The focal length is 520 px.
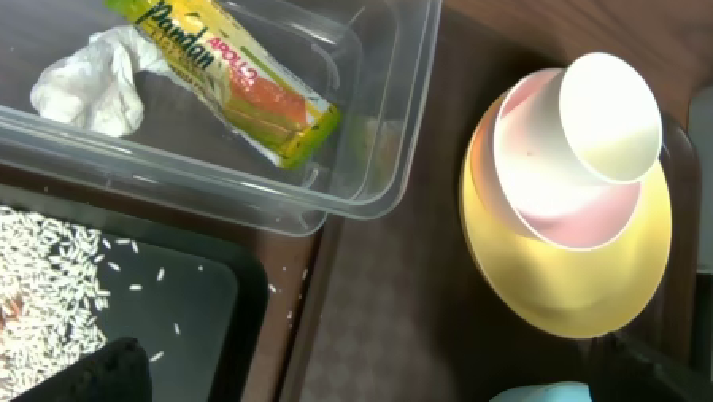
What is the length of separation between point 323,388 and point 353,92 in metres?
0.179

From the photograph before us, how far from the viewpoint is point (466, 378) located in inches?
13.36

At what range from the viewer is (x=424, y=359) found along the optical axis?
1.086 ft

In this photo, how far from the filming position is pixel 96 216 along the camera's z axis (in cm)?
27.5

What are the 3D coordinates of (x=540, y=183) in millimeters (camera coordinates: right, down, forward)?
(117, -11, 325)

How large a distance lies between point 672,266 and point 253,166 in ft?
1.109

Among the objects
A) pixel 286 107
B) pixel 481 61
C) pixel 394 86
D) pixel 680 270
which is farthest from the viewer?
pixel 680 270

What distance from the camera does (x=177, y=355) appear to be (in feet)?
0.926

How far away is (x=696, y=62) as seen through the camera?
0.463 metres

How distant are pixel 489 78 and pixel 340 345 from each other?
0.217m

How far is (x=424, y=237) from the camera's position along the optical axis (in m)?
0.342

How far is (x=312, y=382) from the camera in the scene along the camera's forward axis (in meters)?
0.305

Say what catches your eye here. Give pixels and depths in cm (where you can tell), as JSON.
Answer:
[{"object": "pink bowl", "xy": [529, 180], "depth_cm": 33.1}, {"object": "black tray", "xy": [196, 309], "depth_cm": 28.9}, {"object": "green-and-yellow wrapper", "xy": [223, 57], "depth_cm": 28.8}, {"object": "yellow plate", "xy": [569, 293], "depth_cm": 37.0}, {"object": "white cup", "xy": [608, 118], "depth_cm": 30.1}, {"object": "clear tub", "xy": [394, 70]}]

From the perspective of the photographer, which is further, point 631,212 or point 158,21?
point 631,212

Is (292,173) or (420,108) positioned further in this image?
(292,173)

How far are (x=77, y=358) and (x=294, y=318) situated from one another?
0.114 m

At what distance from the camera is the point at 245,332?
294 millimetres

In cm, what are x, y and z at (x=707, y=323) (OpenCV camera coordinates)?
(26.7, 9.3, 38.7)
